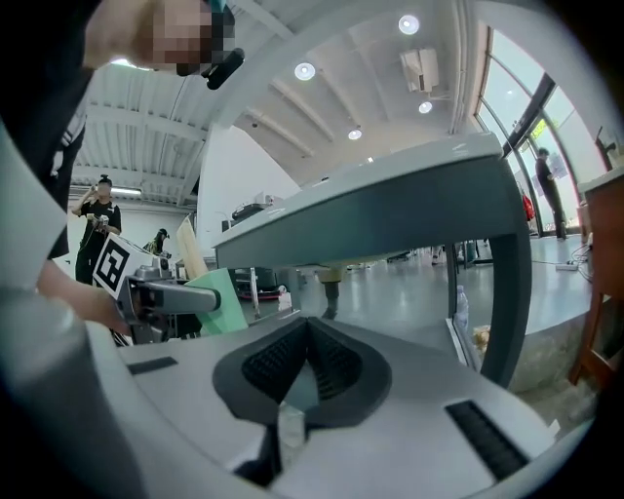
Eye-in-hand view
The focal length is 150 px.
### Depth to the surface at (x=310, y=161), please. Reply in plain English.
Roughly 23.0 feet.

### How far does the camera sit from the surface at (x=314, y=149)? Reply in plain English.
Estimated at 21.3 feet.

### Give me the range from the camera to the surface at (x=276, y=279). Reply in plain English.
It's 4.8 feet away.

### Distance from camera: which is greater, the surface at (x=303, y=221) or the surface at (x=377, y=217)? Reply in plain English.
The surface at (x=303, y=221) sits farther back.

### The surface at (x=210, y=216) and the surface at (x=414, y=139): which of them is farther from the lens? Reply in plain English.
The surface at (x=414, y=139) is the farther one.

